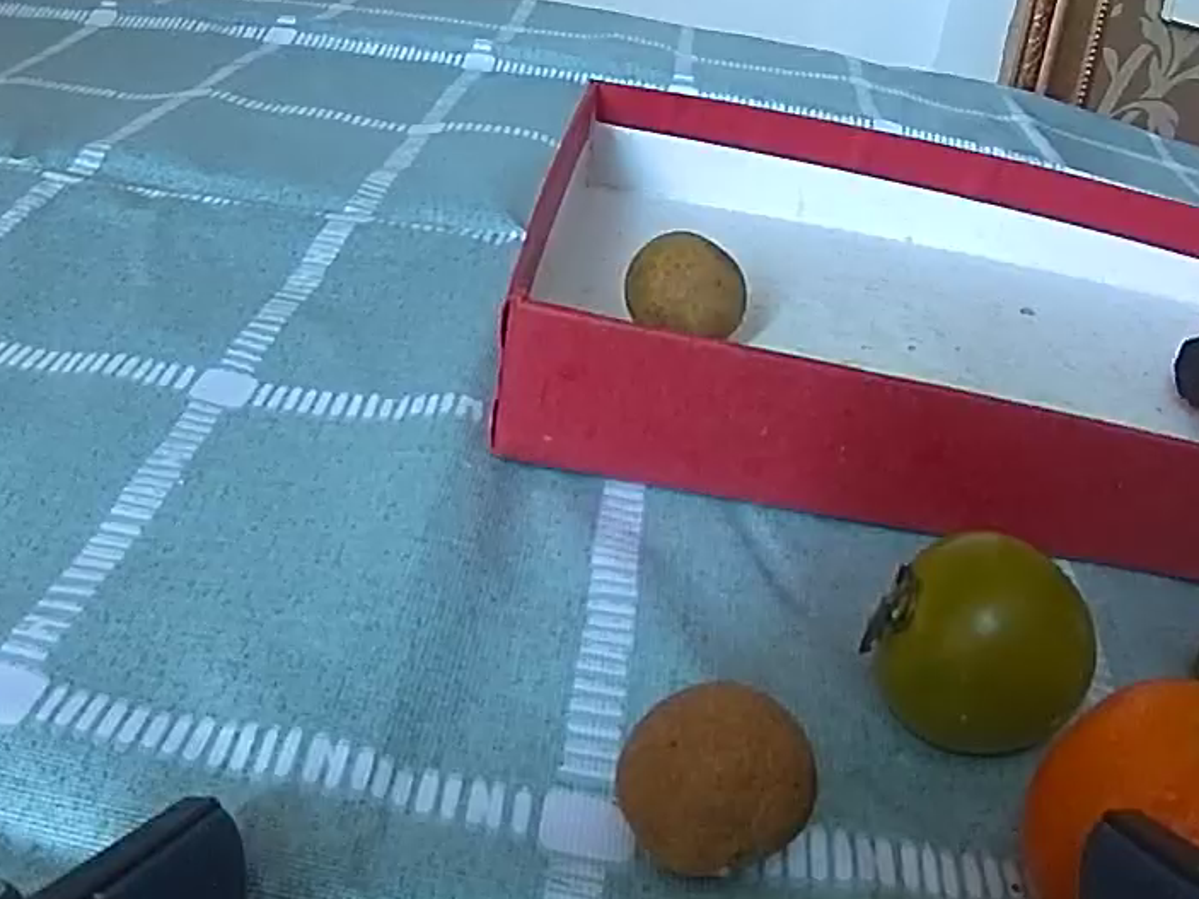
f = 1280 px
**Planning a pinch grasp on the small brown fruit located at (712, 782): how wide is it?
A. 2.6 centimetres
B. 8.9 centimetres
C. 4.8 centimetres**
A

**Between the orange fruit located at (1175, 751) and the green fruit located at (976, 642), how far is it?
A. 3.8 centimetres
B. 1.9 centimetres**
A

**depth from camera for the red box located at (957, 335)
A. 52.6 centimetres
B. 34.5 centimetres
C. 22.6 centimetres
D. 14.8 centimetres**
B

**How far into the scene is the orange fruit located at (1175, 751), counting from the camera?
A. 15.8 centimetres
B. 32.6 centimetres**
A

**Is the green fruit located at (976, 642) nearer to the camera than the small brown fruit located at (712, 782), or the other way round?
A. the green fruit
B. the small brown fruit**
B

